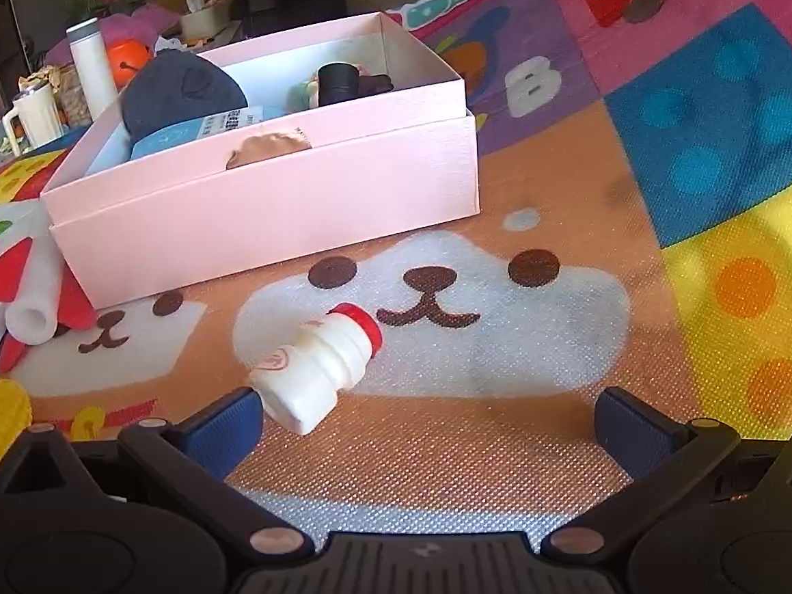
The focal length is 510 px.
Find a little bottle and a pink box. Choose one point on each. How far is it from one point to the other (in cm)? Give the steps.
Little bottle: at (300, 381), depth ≈ 14.0 cm
Pink box: at (391, 162), depth ≈ 21.1 cm
Offset across the image ≈ 8.0 cm
Depth offset = 21.1 - 14.0 = 7.1 cm
Straight-line distance = √(offset across the image² + depth offset²) = √(8.0² + 7.1²) = 10.7 cm
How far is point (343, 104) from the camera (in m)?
0.19
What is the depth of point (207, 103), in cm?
27.6
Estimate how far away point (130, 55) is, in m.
0.94
